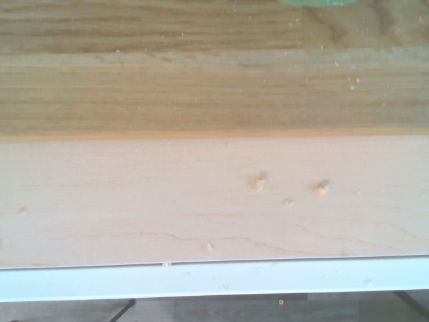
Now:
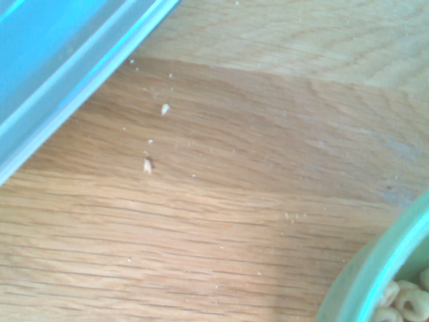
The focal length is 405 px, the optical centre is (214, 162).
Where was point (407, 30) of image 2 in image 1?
out of view
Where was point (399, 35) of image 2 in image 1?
out of view
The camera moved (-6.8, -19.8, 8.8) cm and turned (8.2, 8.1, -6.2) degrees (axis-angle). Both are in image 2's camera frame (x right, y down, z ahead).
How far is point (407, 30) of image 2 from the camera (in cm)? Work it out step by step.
In image 1: out of view, so can't triangulate
Depth by eye ≈ 17.8 cm
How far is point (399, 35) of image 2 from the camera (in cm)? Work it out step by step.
In image 1: out of view, so can't triangulate
Depth by eye ≈ 17.7 cm
